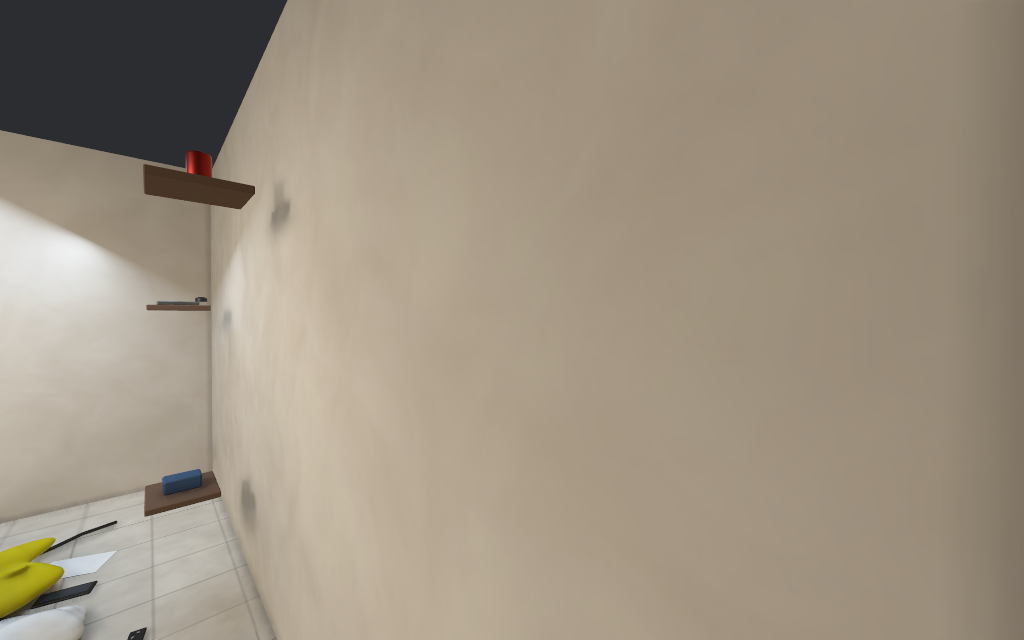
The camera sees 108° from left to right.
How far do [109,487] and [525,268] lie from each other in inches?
144.48

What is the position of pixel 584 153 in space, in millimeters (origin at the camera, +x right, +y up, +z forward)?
(81, 186, 421)

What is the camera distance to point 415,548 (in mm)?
696

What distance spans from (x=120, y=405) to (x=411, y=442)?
3.174 metres

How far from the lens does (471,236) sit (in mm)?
569

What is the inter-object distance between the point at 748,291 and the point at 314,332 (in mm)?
1118

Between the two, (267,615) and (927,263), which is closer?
(927,263)

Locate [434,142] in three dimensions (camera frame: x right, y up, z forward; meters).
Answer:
(-0.131, 0.301, 0.640)

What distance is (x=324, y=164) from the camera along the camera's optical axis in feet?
3.404

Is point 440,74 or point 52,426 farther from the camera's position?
point 52,426

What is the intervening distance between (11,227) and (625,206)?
3687 millimetres

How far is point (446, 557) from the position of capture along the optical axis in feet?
2.045

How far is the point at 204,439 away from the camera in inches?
115.04

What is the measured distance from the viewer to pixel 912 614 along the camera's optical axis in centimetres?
24.2

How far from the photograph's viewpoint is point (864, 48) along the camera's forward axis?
0.840ft

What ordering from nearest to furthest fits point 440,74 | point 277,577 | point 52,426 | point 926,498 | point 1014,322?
1. point 1014,322
2. point 926,498
3. point 440,74
4. point 277,577
5. point 52,426

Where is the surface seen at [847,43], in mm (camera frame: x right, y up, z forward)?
(233, 192, 262)

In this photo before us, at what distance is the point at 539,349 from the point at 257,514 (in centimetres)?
193.3

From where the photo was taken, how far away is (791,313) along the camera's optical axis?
28.6 cm

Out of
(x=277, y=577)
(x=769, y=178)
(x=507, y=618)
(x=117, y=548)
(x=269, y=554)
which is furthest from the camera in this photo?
(x=117, y=548)

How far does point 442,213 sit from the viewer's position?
24.57 inches

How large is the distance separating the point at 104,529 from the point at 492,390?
10.188 ft

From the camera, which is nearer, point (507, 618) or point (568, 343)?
point (568, 343)
